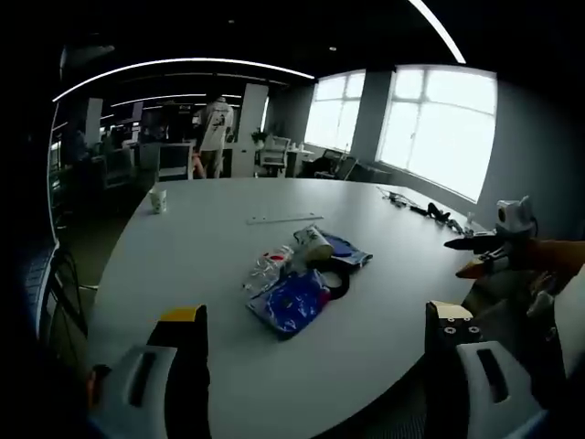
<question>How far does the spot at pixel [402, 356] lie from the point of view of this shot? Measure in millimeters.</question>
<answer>256 mm</answer>
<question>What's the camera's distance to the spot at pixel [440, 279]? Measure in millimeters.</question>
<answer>481 mm</answer>
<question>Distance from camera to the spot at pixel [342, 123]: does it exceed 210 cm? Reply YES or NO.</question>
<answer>YES</answer>
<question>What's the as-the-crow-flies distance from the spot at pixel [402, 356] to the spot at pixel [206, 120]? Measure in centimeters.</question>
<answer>281.9 cm</answer>
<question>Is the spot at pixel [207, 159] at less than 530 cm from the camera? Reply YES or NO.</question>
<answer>YES</answer>
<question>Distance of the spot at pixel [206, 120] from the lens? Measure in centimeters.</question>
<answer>198.9 cm</answer>
